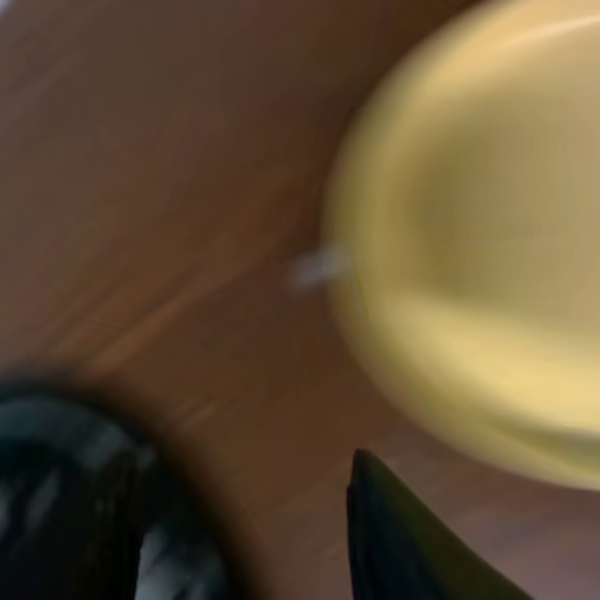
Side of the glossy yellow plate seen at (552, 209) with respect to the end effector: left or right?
Right

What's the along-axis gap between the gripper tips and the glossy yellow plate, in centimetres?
Roughly 14.2cm

